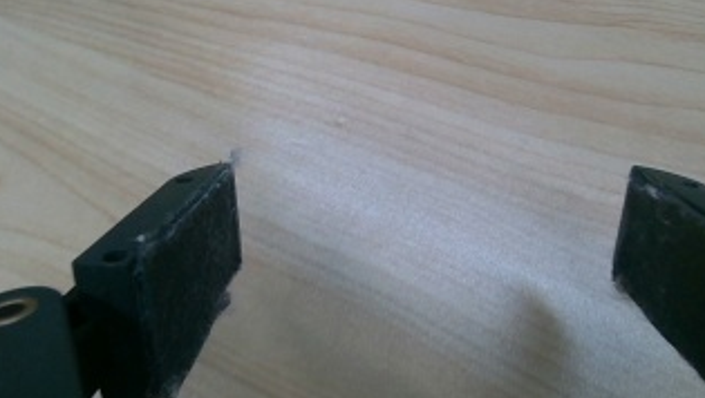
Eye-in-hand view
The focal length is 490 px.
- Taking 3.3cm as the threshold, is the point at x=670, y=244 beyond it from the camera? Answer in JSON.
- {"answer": true}
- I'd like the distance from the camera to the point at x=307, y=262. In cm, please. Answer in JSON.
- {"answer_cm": 12.1}
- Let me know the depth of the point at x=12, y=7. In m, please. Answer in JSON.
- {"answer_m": 0.161}
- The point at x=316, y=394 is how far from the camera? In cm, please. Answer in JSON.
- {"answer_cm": 10.7}
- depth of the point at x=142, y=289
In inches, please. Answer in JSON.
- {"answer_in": 2.6}
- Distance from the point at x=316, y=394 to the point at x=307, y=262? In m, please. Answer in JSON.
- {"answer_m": 0.030}
